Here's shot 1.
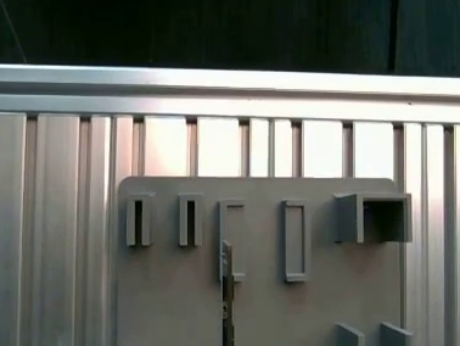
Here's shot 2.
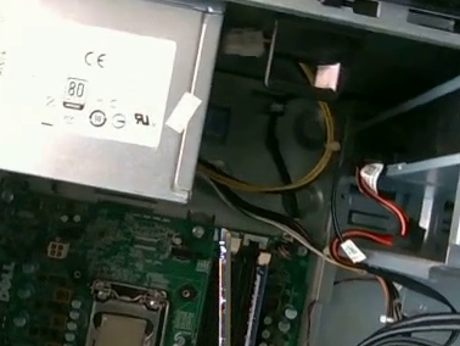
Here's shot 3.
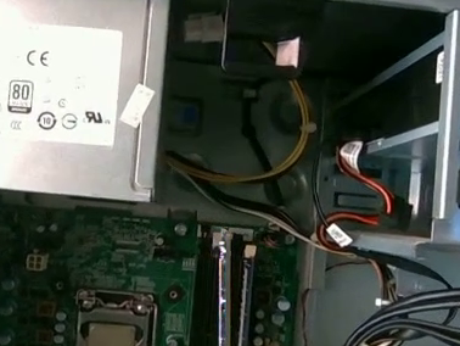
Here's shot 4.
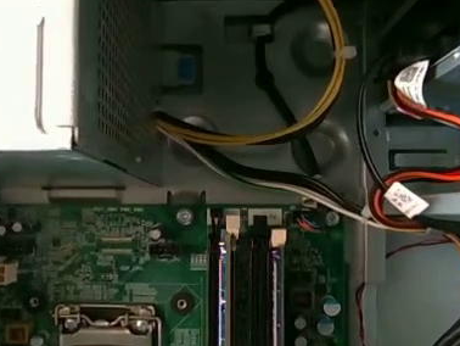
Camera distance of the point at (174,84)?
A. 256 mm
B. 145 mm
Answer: A.
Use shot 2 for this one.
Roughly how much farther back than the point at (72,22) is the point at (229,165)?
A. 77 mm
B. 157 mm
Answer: B.
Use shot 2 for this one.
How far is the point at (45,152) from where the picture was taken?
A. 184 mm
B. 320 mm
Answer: A.
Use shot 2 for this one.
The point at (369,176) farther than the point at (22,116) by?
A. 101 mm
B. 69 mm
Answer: A.
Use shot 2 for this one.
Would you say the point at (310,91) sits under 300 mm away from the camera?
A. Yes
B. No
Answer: A.
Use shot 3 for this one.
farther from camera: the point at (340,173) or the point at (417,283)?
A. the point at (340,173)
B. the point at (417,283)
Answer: A.
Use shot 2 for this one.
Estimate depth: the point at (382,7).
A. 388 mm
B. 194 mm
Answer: B.
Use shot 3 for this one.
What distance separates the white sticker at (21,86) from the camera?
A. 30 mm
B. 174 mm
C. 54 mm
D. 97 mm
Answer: B.
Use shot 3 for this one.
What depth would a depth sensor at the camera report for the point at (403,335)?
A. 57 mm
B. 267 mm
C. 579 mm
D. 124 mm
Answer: B.
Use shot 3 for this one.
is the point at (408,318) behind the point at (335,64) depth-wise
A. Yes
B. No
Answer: B.
